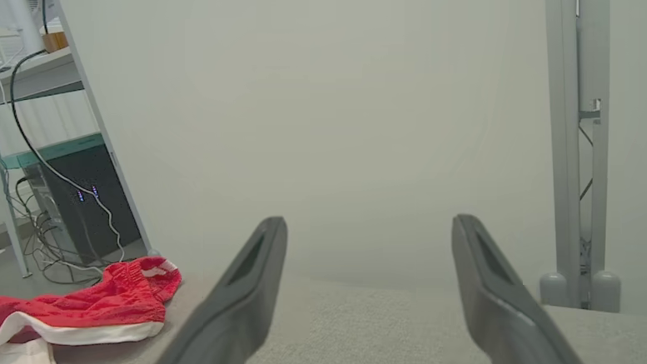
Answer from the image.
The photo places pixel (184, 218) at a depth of 990 mm.
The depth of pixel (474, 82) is 560 mm.
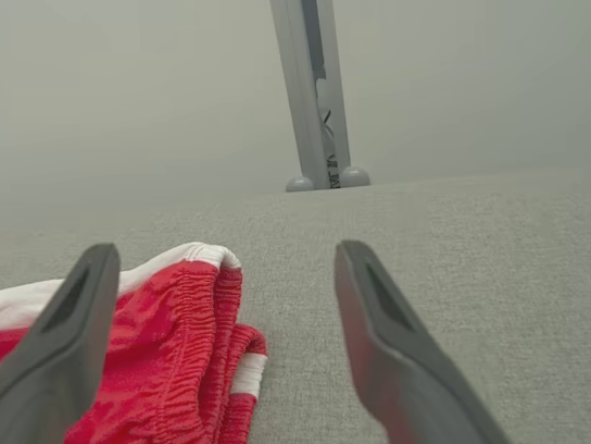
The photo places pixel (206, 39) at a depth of 636 mm.
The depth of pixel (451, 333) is 271 mm.
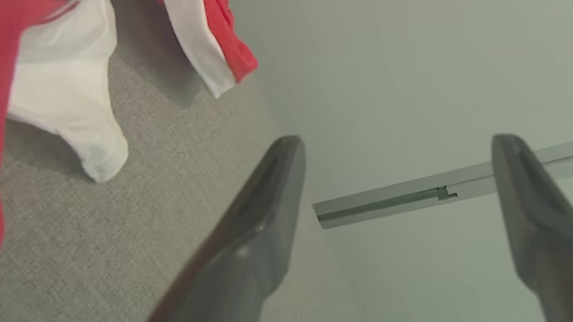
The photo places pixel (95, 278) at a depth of 230 mm.
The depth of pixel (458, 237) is 838 mm.
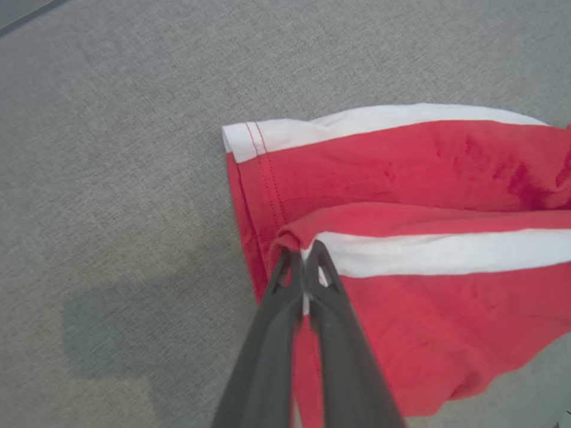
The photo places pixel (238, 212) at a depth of 169 mm.
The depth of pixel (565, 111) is 247 mm.
